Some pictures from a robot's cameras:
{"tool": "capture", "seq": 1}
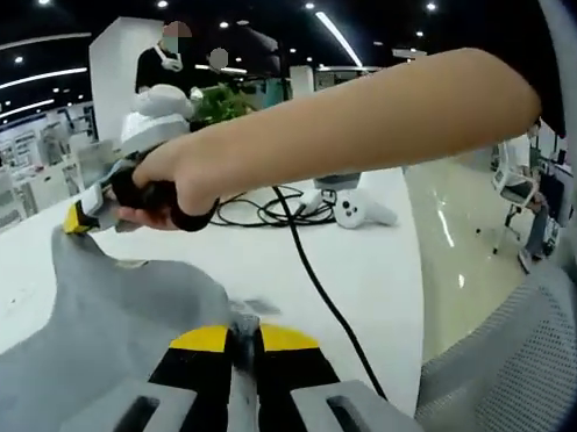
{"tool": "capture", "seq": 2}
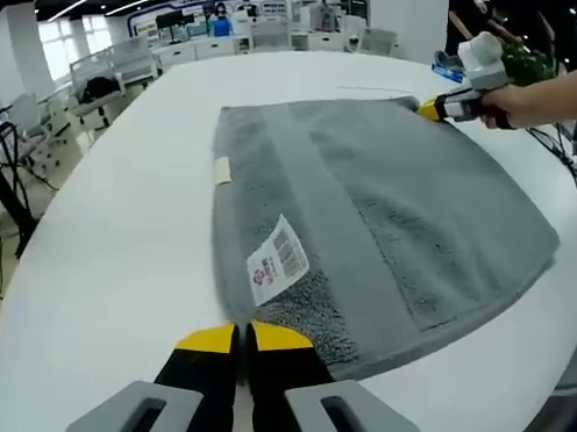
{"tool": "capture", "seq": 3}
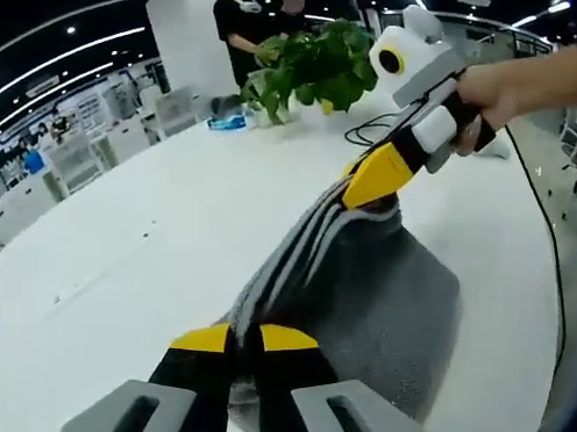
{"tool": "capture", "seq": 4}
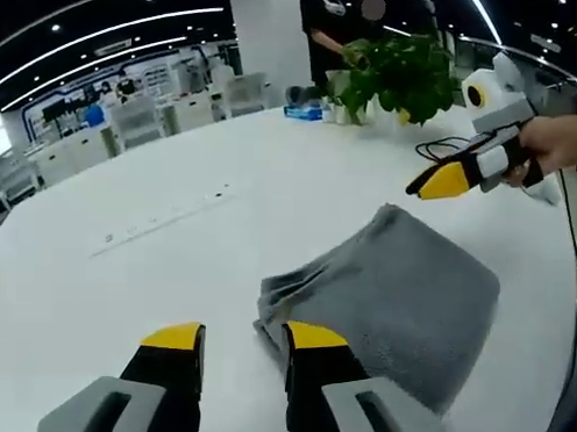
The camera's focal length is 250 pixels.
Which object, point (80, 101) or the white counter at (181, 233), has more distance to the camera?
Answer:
point (80, 101)
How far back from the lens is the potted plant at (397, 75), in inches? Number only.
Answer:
19.7
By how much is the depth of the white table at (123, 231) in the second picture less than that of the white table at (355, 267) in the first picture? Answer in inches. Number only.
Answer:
8.4
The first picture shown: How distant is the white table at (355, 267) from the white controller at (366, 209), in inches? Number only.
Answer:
6.0
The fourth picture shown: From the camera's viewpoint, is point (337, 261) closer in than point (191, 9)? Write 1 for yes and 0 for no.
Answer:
1
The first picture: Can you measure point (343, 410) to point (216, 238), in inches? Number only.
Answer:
17.3
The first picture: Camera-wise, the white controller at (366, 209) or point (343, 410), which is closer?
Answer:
point (343, 410)
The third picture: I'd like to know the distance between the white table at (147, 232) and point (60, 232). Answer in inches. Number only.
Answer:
13.3
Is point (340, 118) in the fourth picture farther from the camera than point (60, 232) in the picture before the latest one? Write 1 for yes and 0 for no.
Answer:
1
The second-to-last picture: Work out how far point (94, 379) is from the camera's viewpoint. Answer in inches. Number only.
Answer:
6.2
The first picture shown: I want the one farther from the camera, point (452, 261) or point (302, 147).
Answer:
point (452, 261)
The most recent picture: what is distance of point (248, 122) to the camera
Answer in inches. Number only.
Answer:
33.8
